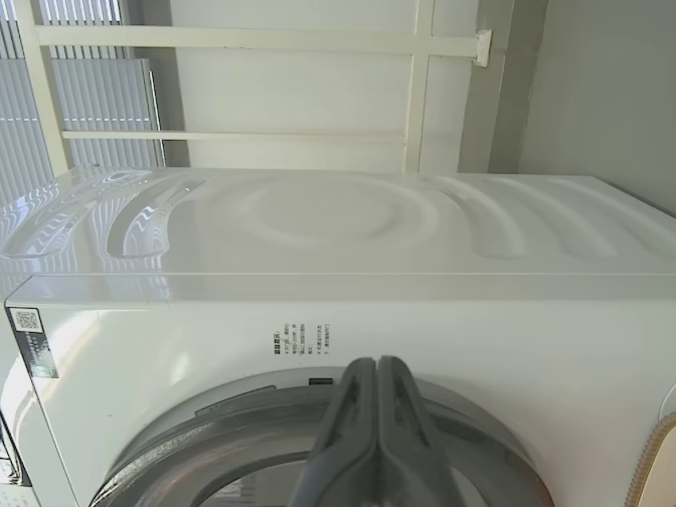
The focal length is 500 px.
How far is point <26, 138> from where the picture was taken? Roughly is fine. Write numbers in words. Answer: One hundred twelve centimetres
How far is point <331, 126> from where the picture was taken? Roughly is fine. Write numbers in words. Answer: One hundred twelve centimetres
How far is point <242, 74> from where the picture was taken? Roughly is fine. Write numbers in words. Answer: One hundred eight centimetres
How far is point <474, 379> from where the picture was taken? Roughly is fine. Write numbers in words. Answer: Forty-one centimetres
